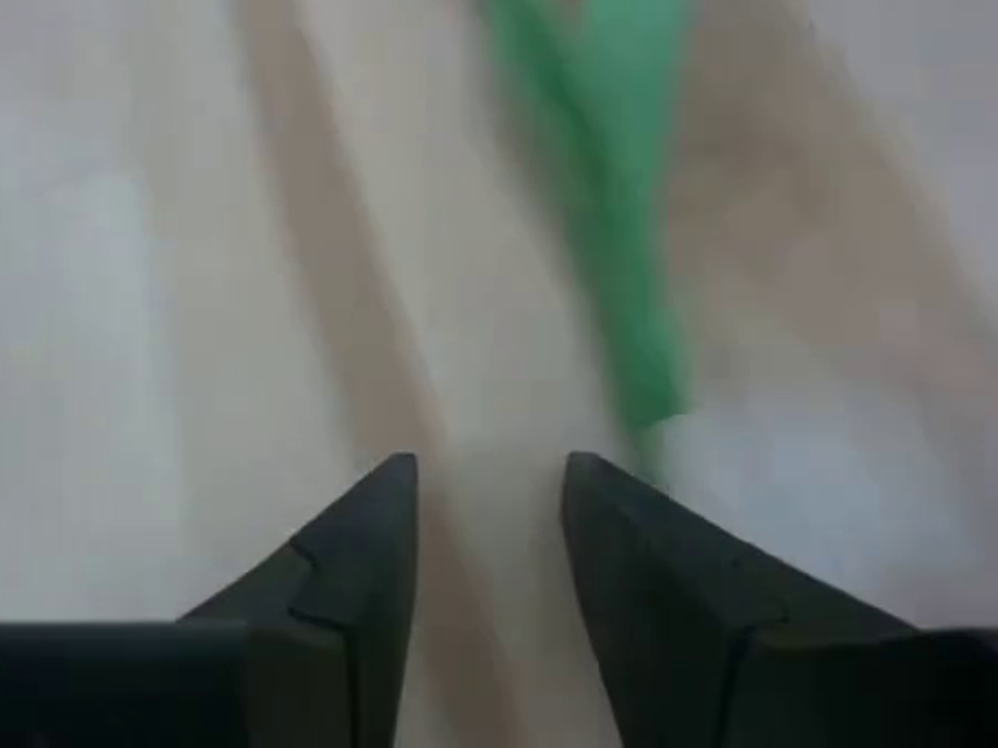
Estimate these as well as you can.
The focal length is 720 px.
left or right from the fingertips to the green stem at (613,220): right
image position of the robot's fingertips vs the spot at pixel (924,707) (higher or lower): higher
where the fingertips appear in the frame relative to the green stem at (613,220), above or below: below
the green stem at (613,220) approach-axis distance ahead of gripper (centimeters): 2.9
